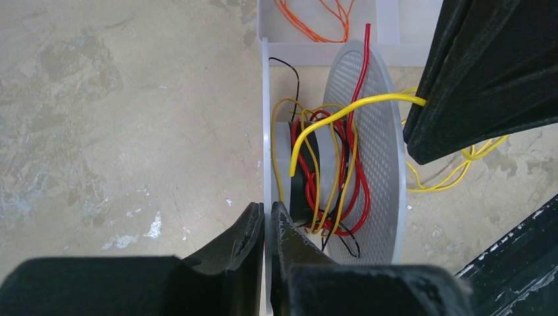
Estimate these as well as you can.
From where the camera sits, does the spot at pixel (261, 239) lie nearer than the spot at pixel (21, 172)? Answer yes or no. yes
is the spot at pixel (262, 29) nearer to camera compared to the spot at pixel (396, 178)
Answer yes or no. no
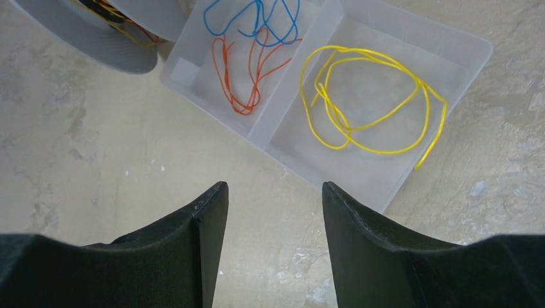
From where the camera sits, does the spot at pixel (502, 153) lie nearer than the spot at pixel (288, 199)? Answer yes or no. yes
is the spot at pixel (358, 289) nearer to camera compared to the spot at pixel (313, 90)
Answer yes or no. yes
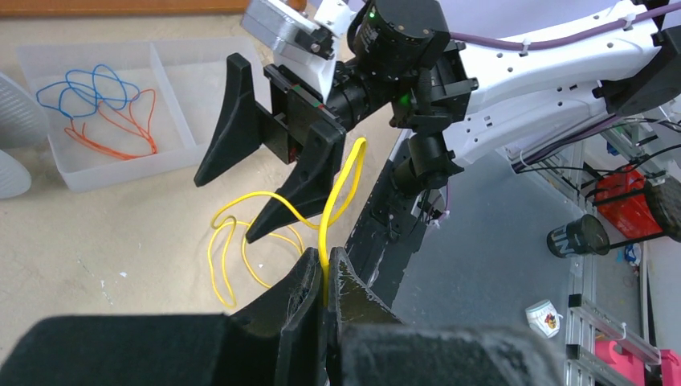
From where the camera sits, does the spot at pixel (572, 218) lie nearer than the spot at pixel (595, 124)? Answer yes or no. no
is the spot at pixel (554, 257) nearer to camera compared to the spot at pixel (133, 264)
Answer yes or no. no
